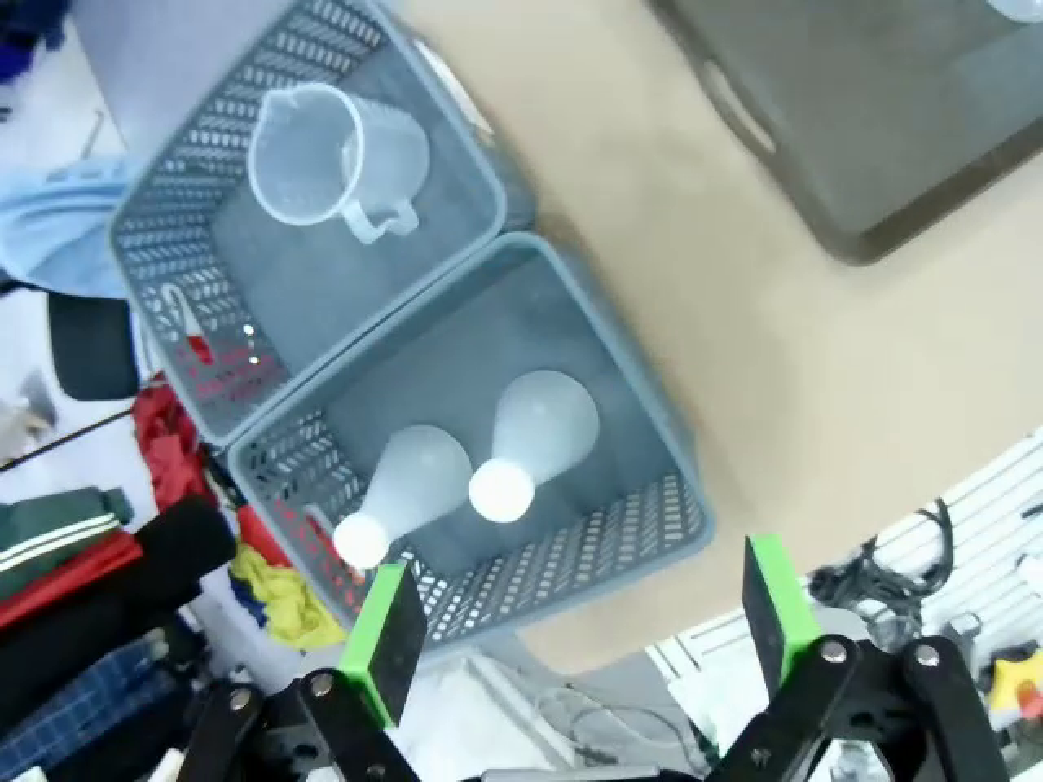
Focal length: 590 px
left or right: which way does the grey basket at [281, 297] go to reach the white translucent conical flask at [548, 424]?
right

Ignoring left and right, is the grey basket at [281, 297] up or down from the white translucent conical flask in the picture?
up

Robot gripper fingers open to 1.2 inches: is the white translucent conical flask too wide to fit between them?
yes

